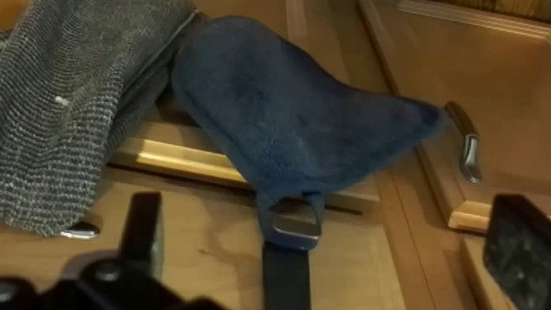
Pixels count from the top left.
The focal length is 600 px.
**Question:** Can you tell how far the grey towel near column 56, row 84 is from the camera? No need to be exact.
**Answer:** 15 inches.

**Question:** the camera and the blue towel near column 293, row 109 less than 26 inches apart?
**Answer:** Yes.

**Question:** closest to cam between the top drawer near column 203, row 263 and the spot at column 419, row 65?
**Answer:** The top drawer near column 203, row 263.

**Question:** Does the spot at column 151, row 9 sit beyond the 44 inches mark from the camera?
**Answer:** No.

**Question:** What is the distance between the camera and the spot at column 94, row 132? No need to be exact.
**Answer:** 13 inches.

